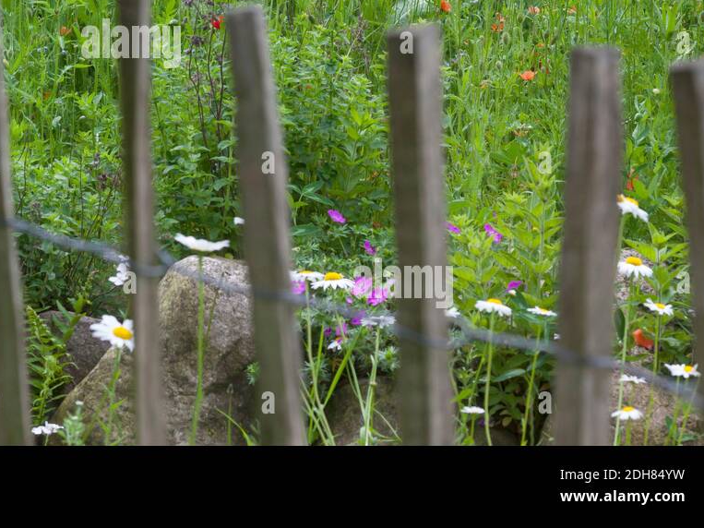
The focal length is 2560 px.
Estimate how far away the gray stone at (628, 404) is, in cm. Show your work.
Edges: (543, 425), (701, 426)
True span ≈ 29.8 cm
Apparent span = √((701 − 543)² + (426 − 425)²) = 158 px
Depth = focal length × true span ÷ apparent span = 2560 × 29.8 ÷ 158 = 482.8 cm
